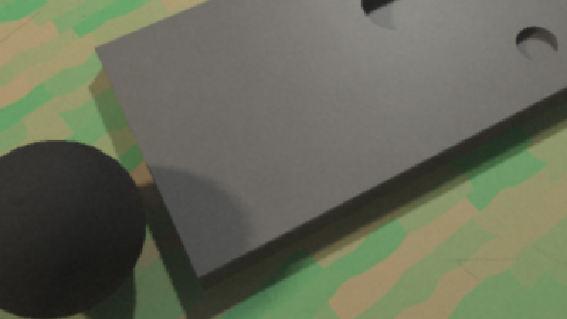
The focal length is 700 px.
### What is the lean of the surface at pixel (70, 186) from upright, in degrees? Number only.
63

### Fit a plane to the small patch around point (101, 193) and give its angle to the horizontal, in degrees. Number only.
49

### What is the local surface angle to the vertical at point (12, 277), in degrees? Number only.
40

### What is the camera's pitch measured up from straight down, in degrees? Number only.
26

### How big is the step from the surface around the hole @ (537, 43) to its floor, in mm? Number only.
4

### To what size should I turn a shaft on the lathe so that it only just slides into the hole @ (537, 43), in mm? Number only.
17

